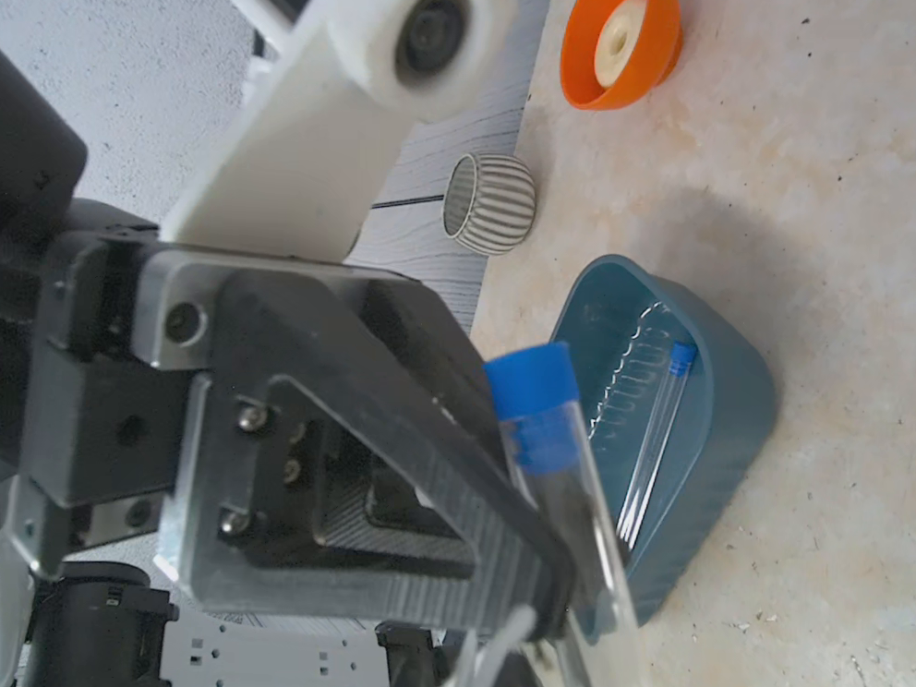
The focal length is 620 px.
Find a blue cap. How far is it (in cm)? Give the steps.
Position in the image: (534, 385)
Edge pixels: (491, 391), (572, 370)
Size in the image = √((572 - 491)² + (391 - 370)²) = 84 px
Real size ≈ 1.5 cm
Distance = focal length · real size / size in the image = 620 · 1.5 / 84 = 11.1 cm
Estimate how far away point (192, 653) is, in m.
0.419
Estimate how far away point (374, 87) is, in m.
0.117
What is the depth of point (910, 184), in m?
0.306
